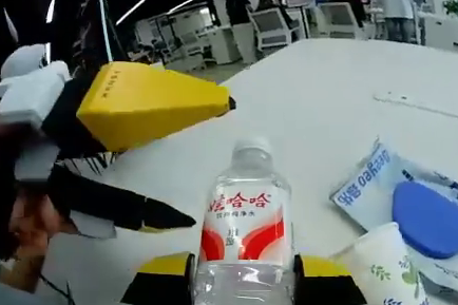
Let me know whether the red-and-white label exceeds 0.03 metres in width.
yep
